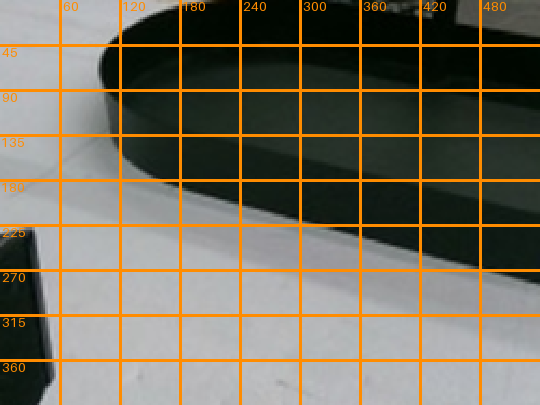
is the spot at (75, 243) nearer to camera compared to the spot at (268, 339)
No
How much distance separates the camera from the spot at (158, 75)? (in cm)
Roughly 35.9 cm
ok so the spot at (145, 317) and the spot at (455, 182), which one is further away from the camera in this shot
The spot at (455, 182)
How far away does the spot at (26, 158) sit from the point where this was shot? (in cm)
Roughly 30.3 cm
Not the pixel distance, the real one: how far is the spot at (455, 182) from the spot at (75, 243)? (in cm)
Roughly 15.9 cm
